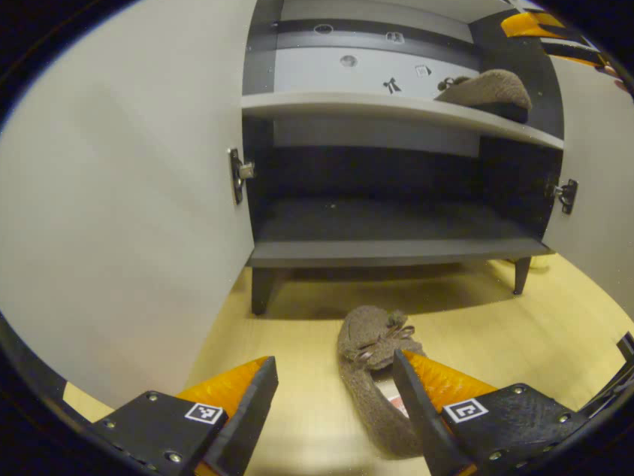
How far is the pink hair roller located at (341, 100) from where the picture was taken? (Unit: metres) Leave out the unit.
No pink hair roller in this image.

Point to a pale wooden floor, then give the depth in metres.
(521, 325), 0.262 metres

